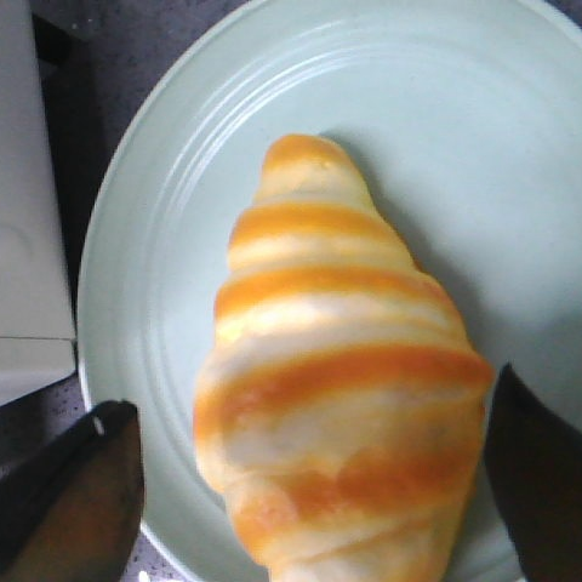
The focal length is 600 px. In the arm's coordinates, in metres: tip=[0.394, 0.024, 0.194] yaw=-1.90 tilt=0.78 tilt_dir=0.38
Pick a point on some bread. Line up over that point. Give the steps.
Bread: at (338, 388)
Spot straight below the gripper: (350, 436)
Offset right in the picture ≈ -0.001 m
Offset up in the picture ≈ 0.010 m
Picture right, in the arm's axes = (cos(yaw), sin(yaw)) = (cos(-1.90), sin(-1.90)) = (-0.323, -0.946)
Picture up, in the arm's axes = (-sin(yaw), cos(yaw)) = (0.946, -0.323)
Move = offset right × picture right + offset up × picture up = -0.001 × (-0.323, -0.946) + 0.010 × (0.946, -0.323) = (0.010, -0.002) m
Target = tip + move = (0.394, 0.024) + (0.010, -0.002) = (0.404, 0.022) m
Length of the move = √(0.010² + (-0.002)²) = 0.010 m
Lined up before moving (within 0.02 m)? 0.010 < 0.02, so yes
